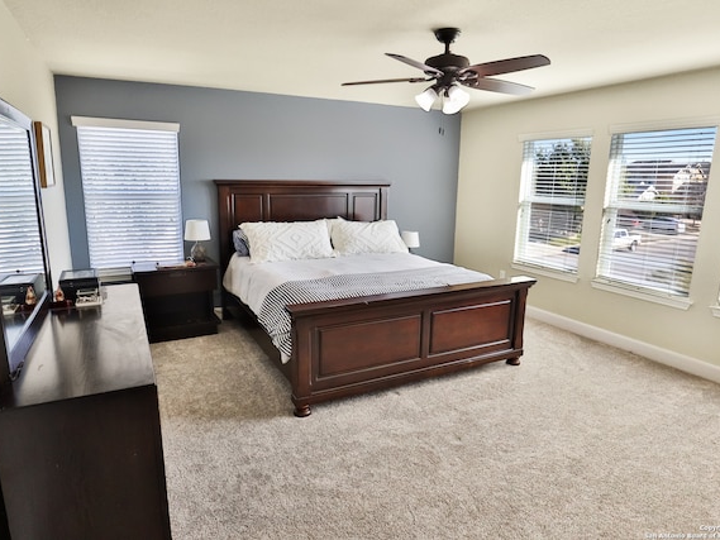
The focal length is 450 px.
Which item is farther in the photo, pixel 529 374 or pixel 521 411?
pixel 529 374

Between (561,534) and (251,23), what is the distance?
2980 mm

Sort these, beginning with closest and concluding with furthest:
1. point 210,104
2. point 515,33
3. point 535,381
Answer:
point 515,33 < point 535,381 < point 210,104

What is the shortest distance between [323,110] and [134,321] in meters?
3.41

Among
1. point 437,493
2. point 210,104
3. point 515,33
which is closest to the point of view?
point 437,493

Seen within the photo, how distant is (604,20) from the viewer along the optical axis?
2.51 meters

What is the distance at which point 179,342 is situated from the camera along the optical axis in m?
4.03

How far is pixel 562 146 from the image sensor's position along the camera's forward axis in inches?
179

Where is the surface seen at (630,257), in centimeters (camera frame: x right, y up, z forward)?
(238, 11, 404)

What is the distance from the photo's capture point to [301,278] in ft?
11.3

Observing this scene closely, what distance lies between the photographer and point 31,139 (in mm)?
2116

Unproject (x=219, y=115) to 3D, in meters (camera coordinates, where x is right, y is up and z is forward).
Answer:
(-1.37, 1.50, 4.37)

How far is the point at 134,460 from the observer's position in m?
1.50

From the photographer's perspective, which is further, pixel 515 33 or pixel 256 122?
pixel 256 122

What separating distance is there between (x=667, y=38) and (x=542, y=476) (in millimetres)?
2630

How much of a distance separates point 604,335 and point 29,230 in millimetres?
4437

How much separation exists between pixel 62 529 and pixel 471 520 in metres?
1.58

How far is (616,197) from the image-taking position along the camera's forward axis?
411cm

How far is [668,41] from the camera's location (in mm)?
2798

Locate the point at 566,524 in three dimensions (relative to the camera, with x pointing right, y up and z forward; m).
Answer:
(0.89, -1.10, 1.99)

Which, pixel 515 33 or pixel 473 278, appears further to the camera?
pixel 473 278

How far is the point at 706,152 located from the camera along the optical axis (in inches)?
136

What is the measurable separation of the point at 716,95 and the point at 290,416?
3.79 meters
